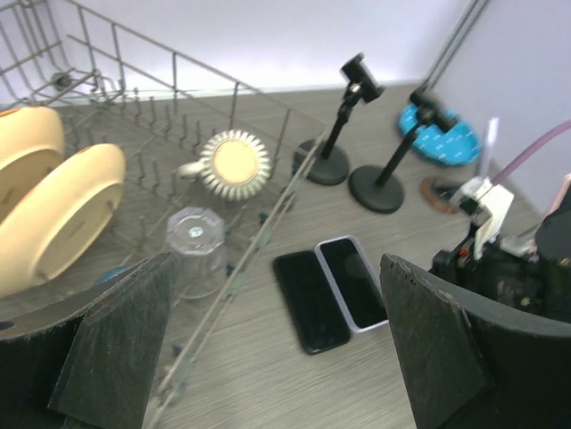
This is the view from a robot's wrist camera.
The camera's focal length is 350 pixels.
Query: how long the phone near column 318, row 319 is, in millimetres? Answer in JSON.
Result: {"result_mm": 147}
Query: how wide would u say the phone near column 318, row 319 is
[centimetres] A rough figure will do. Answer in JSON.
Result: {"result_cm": 7}
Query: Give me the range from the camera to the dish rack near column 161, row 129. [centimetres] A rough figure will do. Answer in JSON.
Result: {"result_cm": 63}
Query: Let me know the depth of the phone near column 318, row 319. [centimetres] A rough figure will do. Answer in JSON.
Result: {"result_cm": 49}
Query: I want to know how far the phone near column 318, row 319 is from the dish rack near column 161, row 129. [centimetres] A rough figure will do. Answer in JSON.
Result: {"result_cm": 42}
